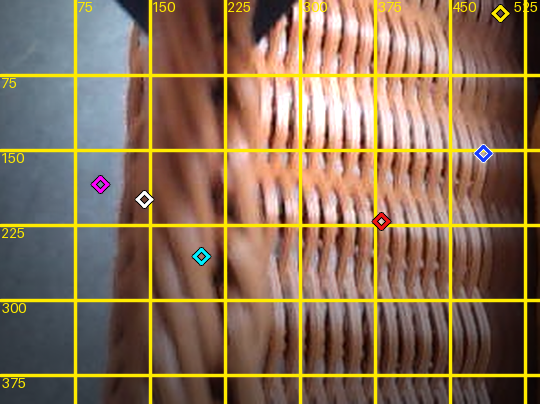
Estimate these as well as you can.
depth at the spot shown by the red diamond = 19 centimetres
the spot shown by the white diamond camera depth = 10 centimetres
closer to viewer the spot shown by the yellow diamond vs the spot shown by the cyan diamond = The spot shown by the cyan diamond
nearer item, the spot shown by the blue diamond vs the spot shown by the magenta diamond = The spot shown by the blue diamond
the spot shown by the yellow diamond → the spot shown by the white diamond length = 15 centimetres
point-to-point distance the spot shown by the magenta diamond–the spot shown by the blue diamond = 16 centimetres
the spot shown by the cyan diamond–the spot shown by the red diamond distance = 10 centimetres
